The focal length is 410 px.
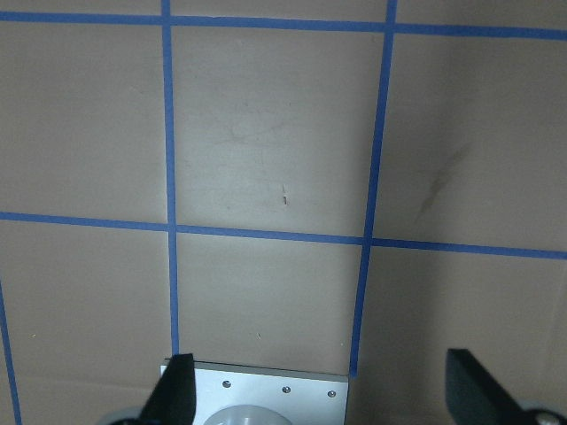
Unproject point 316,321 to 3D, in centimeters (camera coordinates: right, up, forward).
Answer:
(3.2, -13.7, 52.2)

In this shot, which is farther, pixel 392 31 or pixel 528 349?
pixel 528 349

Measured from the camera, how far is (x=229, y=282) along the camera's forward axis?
51.4 centimetres

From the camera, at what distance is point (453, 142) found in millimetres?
455

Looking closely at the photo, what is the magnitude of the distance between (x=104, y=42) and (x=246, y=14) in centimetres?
15.9

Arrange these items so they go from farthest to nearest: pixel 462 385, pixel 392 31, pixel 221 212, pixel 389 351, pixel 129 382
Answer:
pixel 129 382, pixel 389 351, pixel 221 212, pixel 392 31, pixel 462 385

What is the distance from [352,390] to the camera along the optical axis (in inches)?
21.57

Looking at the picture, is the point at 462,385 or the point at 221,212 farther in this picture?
the point at 221,212

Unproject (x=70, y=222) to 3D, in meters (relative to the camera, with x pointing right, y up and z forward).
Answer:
(-0.271, -0.012, 0.507)

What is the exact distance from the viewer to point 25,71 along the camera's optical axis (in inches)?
18.19

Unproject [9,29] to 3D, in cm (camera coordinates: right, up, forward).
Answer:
(-30.9, 20.1, 45.1)

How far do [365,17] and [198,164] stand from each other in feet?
0.791

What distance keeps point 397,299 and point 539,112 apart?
0.263m

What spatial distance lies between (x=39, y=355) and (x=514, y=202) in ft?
2.103

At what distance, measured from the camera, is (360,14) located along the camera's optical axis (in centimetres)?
42.6

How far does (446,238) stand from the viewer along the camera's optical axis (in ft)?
1.592

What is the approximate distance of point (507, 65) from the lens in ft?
1.414

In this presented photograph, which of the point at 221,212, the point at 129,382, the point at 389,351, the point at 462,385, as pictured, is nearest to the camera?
the point at 462,385

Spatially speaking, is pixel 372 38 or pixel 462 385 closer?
pixel 462 385

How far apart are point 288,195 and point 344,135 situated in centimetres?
9.3

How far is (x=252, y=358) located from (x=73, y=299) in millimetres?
245

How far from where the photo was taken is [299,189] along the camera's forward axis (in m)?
0.480

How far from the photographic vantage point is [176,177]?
19.11 inches
